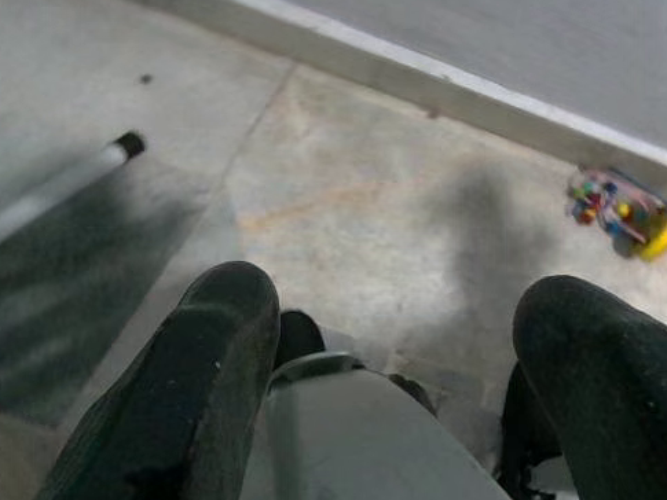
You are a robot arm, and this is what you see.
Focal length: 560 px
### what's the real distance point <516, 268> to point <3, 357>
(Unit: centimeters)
58.2cm

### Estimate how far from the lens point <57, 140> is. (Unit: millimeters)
650mm

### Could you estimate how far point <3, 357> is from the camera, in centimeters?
61.0cm

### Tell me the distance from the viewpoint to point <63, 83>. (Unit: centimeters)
66.0cm

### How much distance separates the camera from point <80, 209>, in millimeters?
639mm

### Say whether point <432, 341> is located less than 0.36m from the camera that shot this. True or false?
False

